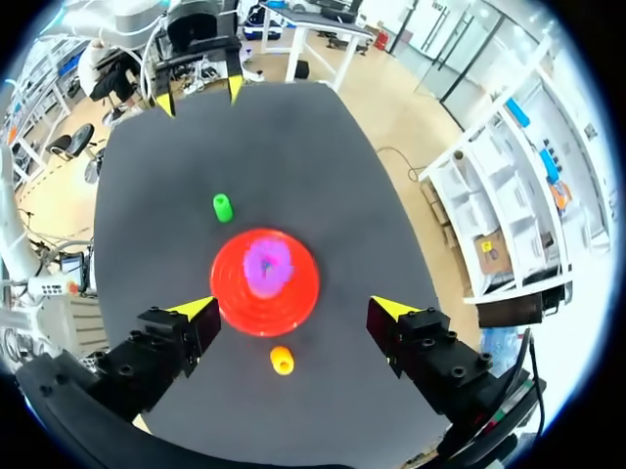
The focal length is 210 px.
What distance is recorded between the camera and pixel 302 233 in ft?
1.183

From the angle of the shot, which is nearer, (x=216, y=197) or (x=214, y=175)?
(x=216, y=197)

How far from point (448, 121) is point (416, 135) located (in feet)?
3.634

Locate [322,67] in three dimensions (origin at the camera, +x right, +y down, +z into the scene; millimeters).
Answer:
(243, -1860, 1852)

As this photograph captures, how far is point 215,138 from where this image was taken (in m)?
0.397

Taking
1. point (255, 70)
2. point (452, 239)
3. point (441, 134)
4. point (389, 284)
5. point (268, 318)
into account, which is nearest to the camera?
point (268, 318)

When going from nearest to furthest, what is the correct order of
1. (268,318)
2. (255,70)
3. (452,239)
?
(268,318) < (452,239) < (255,70)

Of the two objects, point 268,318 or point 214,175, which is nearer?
point 268,318

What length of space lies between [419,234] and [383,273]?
1108 millimetres

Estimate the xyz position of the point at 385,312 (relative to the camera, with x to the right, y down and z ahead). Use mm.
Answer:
(40, 40, 86)

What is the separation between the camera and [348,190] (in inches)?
16.10

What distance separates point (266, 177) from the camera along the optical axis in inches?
15.16

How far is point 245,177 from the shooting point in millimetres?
377

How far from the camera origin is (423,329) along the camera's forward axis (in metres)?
0.065

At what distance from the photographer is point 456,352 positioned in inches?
1.91

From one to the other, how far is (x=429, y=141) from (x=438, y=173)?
68.4cm

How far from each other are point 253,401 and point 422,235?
1.383 meters

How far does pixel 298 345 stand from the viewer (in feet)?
0.969

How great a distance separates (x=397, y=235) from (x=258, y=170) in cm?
31.0

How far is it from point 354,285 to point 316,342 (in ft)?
0.389

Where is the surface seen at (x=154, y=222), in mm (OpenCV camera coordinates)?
(-273, -11, 314)

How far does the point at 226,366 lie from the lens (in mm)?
261

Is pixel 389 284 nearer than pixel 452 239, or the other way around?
pixel 389 284
